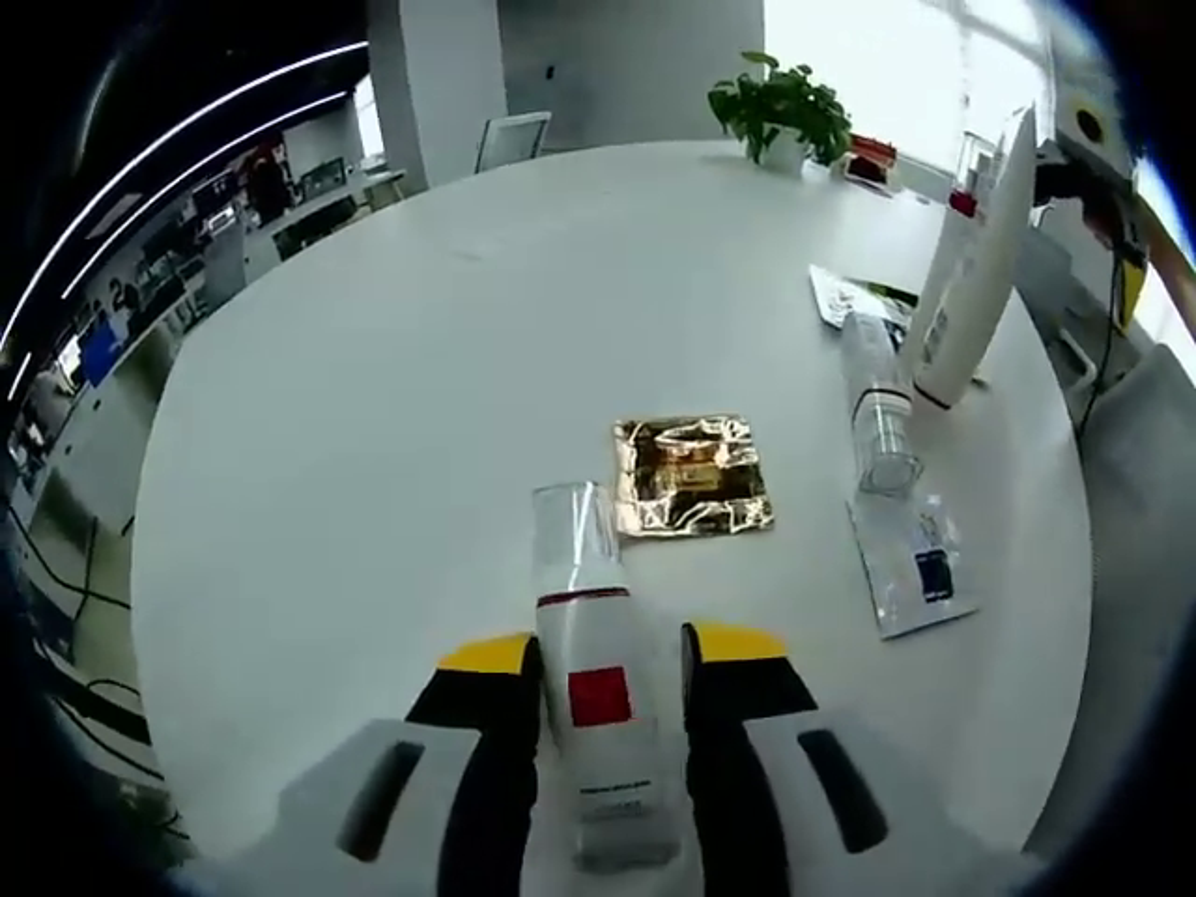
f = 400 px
- Thinking about the gold foil packet, would the white bottle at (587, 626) need to go farther away from the camera or closer to the camera to end up in the same spot?
= farther
- Is the gold foil packet too wide for the fingers, given they open to 0.1 m?
= No
- With respect to the picture, does the white bottle head down or up to reach the gold foil packet?
= up
